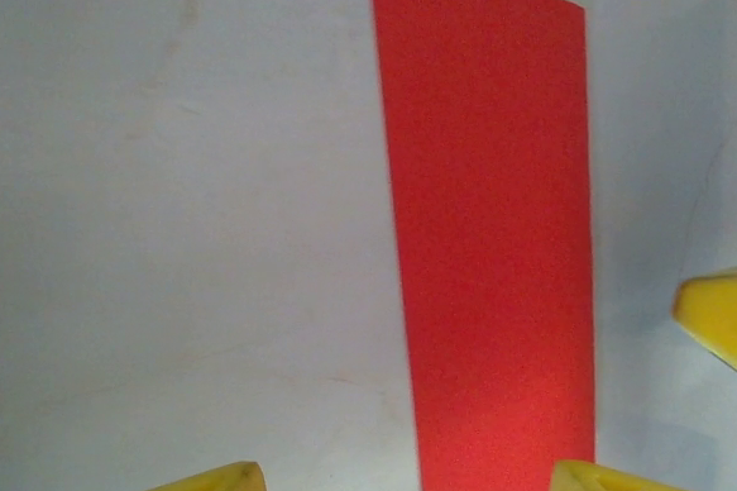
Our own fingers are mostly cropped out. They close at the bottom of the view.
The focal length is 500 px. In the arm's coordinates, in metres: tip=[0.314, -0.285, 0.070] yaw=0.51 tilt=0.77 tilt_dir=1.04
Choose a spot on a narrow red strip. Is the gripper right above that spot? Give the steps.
Narrow red strip: at (483, 77)
Where the gripper would land: (281, 419)
Gap right in the image ≈ 0.075 m
Gap up in the image ≈ 0.103 m
Image right, in the arm's axes = (cos(yaw), sin(yaw)) = (cos(0.51), sin(0.51)) = (0.873, 0.488)
Image up, in the arm's axes = (-sin(yaw), cos(yaw)) = (-0.488, 0.873)
Move = gap right · image right + gap up · image up = 0.075 · (0.873, 0.488) + 0.103 · (-0.488, 0.873) = (0.015, 0.127) m
New position = tip + move = (0.314, -0.285) + (0.015, 0.127) = (0.329, -0.158) m
Distance to move = √(0.015² + 0.127²) = 0.128 m
Lined up (within 0.02 m)? 0.128 ≥ 0.02, so no
